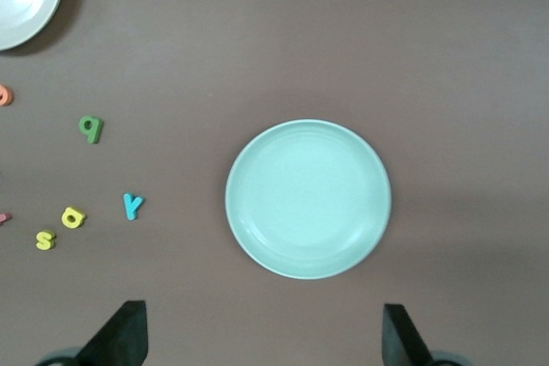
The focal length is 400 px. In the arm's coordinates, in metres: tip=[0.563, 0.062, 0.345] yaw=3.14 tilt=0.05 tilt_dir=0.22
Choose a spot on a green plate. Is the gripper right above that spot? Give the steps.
Green plate: at (309, 197)
Where the gripper would land: (296, 179)
Error right in the image: about 0.016 m
Error up in the image: about -0.023 m
Image right, in the arm's axes = (cos(yaw), sin(yaw)) = (cos(3.14), sin(3.14)) = (-1.000, 0.002)
Image up, in the arm's axes = (-sin(yaw), cos(yaw)) = (-0.002, -1.000)
Move = error right * image right + error up * image up = 0.016 * (-1.000, 0.002) + (-0.023) * (-0.002, -1.000) = (-0.016, 0.023) m
Goal = tip + move = (0.563, 0.062) + (-0.016, 0.023) = (0.547, 0.085) m
Distance to move = sqrt((-0.016)^2 + 0.023^2) = 0.028 m
Lined up (within 0.02 m)? 0.028 >= 0.02, so no
